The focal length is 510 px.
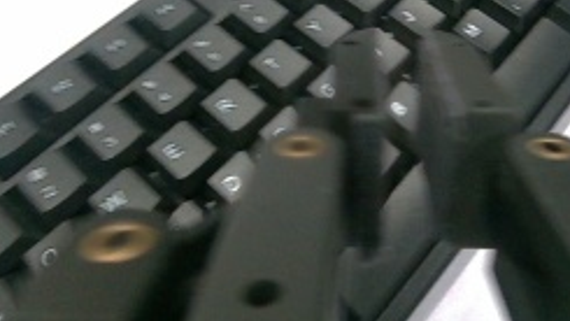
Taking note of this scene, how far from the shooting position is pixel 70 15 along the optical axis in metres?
0.19

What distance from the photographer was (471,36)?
5.88 inches

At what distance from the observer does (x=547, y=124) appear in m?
0.14

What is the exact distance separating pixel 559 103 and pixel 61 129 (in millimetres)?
146

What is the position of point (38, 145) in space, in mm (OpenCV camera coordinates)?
(-67, -5, 151)

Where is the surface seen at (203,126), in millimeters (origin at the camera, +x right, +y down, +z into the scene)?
(-22, -10, 149)

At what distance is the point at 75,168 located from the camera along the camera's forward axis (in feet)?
0.47

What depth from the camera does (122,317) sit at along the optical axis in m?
0.05

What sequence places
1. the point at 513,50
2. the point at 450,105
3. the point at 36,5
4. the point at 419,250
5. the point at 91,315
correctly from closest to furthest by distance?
the point at 91,315, the point at 450,105, the point at 419,250, the point at 513,50, the point at 36,5

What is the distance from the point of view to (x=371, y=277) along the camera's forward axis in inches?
4.96

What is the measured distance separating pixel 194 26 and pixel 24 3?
7.6cm

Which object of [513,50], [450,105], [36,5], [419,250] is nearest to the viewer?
[450,105]

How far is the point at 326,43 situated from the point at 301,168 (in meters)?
0.09

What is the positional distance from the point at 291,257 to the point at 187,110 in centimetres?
10.3

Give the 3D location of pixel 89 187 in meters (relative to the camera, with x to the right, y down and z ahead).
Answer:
(-0.050, 0.007, 0.143)

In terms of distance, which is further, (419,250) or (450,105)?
(419,250)

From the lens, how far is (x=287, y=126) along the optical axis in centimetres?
14.2

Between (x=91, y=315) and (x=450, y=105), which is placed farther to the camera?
(x=450, y=105)

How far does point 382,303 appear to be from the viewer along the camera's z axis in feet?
0.41

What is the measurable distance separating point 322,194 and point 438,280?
3.58 inches

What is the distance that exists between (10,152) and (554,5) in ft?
0.55

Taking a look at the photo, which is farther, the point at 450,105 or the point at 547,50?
the point at 547,50

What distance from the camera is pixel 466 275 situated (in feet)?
0.46
